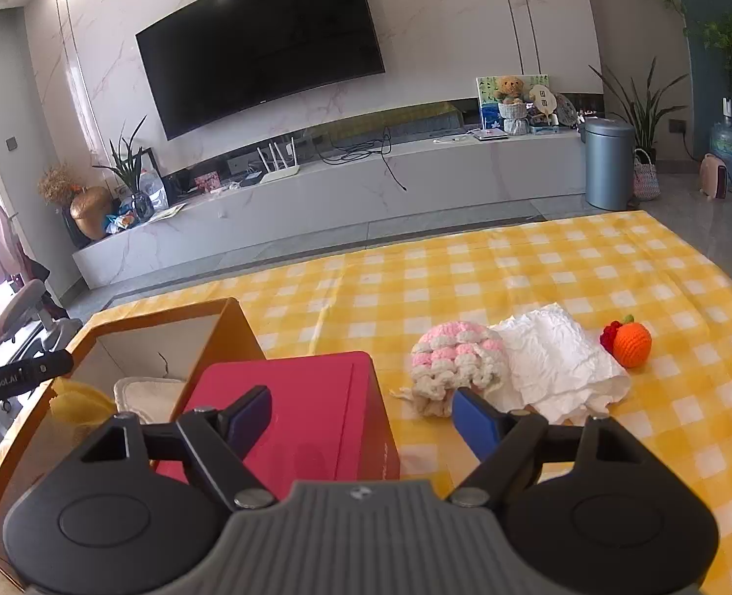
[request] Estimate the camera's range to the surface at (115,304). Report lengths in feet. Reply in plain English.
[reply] The surface at (115,304) sits about 5.4 feet away.
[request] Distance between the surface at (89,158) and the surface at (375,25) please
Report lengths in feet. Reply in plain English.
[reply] Estimated: 6.0 feet.
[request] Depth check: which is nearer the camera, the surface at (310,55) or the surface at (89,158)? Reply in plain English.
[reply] The surface at (310,55), I think.
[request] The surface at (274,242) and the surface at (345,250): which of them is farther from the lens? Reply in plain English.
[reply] The surface at (274,242) is the farther one.
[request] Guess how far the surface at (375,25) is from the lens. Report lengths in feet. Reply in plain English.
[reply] About 4.4 feet from the camera.
